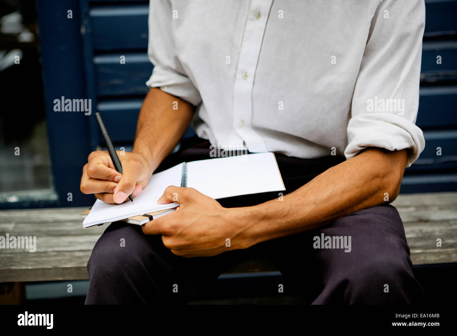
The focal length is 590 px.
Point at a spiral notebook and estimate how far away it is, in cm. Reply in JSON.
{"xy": [199, 179], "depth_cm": 92.6}
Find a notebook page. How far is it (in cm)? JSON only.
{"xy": [138, 201], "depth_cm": 89.1}
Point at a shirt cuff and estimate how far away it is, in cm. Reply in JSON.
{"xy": [384, 135], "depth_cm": 85.7}
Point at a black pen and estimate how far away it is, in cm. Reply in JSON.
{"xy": [109, 146], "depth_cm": 93.2}
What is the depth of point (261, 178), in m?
0.890
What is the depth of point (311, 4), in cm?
93.2
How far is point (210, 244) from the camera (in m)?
0.835
